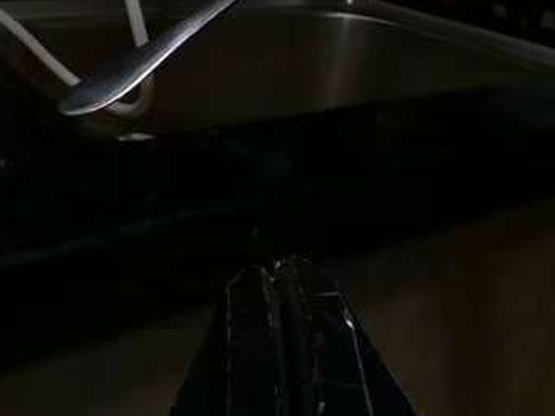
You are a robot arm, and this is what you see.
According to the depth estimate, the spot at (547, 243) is 51 cm from the camera.
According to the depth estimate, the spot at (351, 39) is 81 cm from the camera.
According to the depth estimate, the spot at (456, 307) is 47 cm from the camera.
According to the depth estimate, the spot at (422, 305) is 44 cm from the camera.
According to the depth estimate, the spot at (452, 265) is 44 cm from the camera.
